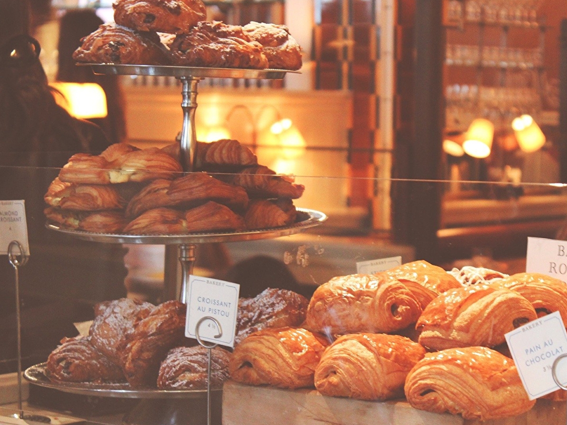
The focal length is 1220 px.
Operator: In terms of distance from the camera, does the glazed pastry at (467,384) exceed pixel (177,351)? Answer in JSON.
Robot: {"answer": false}
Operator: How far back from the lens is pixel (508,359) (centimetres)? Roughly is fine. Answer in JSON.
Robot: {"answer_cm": 138}
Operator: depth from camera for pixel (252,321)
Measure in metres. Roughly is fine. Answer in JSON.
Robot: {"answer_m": 1.56}
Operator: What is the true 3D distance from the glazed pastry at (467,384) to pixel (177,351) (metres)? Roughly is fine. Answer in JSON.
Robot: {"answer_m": 0.42}
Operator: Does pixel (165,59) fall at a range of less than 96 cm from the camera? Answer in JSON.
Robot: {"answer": false}
